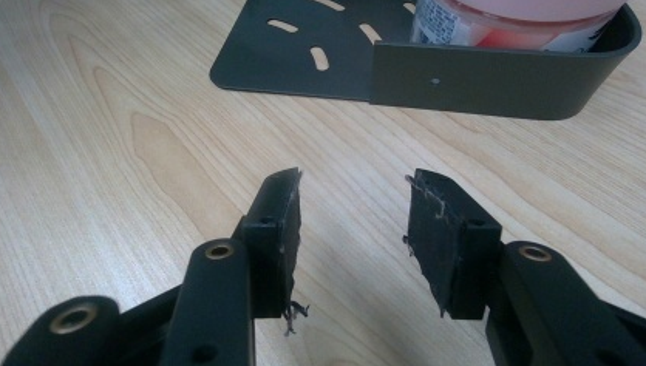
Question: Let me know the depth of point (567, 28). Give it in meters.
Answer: Point (567, 28) sits about 0.141 m away.

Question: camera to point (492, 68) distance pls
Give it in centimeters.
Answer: Its depth is about 15.8 cm.

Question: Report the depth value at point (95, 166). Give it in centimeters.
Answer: Its depth is about 17.9 cm.

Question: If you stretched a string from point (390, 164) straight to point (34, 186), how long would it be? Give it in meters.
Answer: About 0.185 m, straight-line.

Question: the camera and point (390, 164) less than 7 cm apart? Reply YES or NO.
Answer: NO

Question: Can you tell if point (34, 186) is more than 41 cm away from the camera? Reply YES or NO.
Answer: NO

